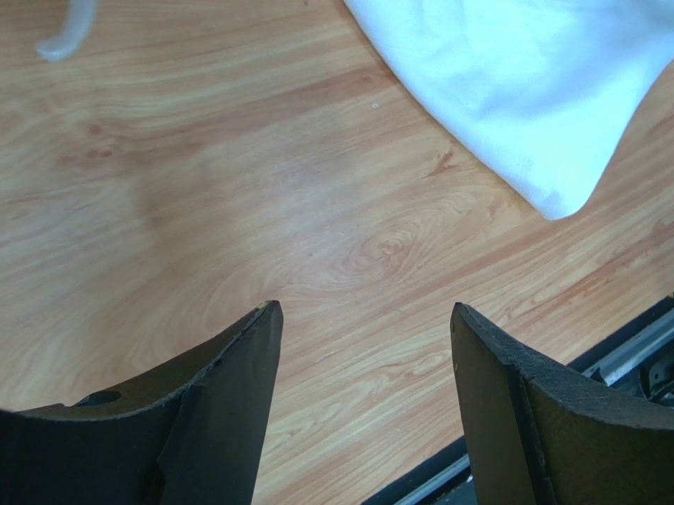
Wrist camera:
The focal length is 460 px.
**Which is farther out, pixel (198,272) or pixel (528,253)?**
Pixel (528,253)

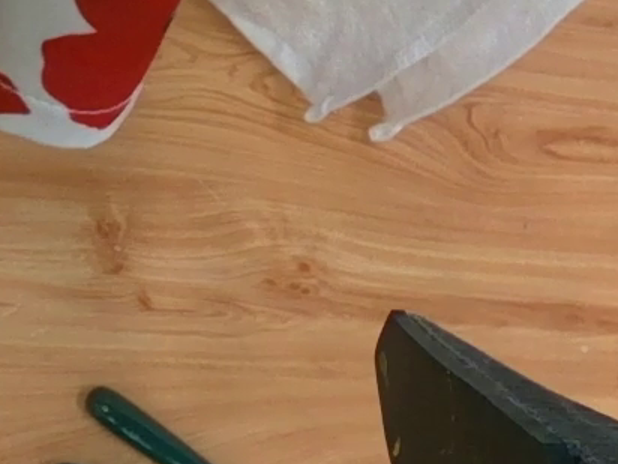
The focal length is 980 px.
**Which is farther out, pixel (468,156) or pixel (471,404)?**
Pixel (468,156)

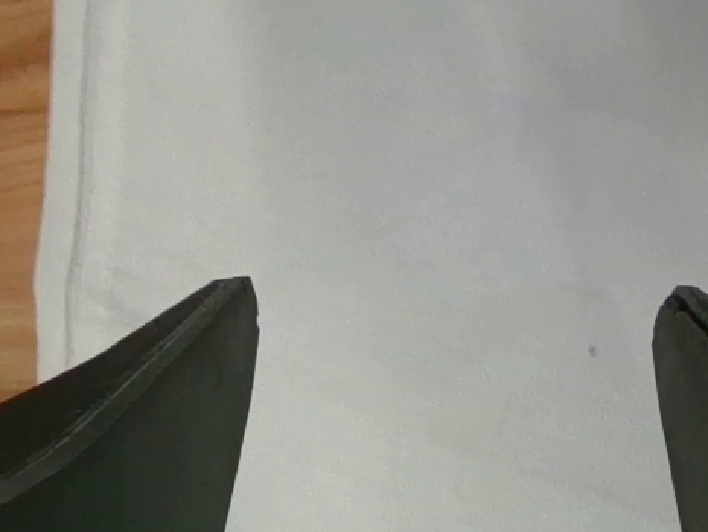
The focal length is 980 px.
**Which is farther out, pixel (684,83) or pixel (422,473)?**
Pixel (422,473)

